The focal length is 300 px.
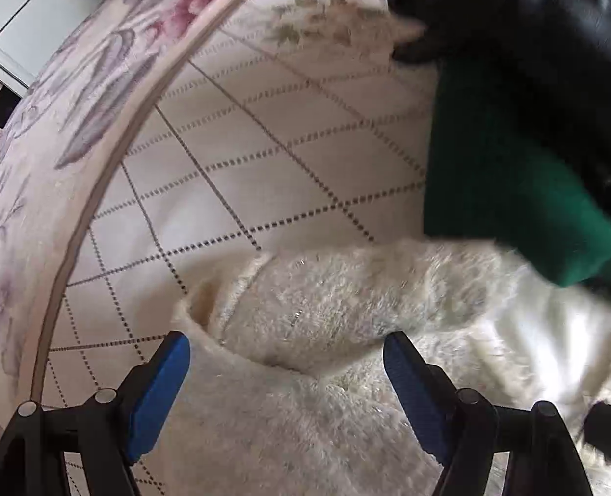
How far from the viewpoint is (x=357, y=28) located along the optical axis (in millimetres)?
222

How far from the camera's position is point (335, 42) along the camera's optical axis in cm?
21.9

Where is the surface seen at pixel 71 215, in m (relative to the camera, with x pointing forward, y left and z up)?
(0.218, 0.217, 0.032)

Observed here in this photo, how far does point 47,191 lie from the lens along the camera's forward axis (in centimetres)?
24.0

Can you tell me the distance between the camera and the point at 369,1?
0.776 feet

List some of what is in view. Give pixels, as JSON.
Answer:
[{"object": "fluffy cream garment", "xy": [332, 302]}, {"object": "green garment", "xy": [503, 195]}]

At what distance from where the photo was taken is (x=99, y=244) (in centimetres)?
20.1

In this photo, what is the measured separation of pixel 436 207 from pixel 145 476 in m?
0.255

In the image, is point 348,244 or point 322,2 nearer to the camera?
point 348,244

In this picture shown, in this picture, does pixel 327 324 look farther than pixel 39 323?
No

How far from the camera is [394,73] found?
0.198 m

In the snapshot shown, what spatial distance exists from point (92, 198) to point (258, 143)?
0.528ft

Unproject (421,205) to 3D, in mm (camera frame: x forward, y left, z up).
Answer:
(166, -68, 25)

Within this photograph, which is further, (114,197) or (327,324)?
(114,197)

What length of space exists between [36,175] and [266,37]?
1.059ft

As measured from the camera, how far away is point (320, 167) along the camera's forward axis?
186mm

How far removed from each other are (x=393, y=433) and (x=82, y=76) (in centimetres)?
54.7

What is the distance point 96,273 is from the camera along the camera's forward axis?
194 mm
